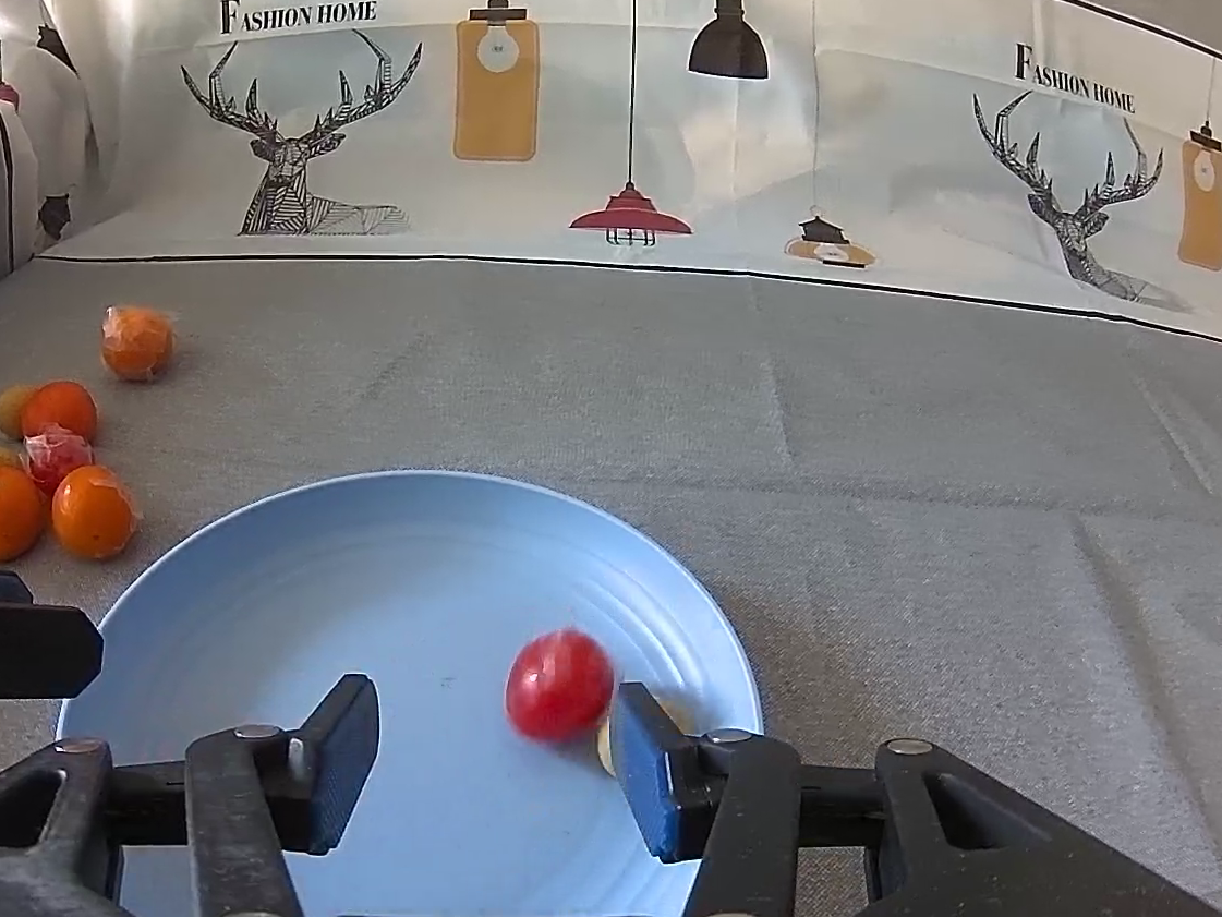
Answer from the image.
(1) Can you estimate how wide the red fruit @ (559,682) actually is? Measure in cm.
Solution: It's about 3.1 cm across.
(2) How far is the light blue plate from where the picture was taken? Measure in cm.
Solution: Maybe 27.6 cm.
